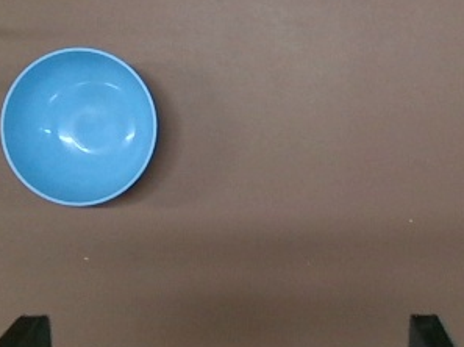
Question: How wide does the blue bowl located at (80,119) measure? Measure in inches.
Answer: 5.2 inches.

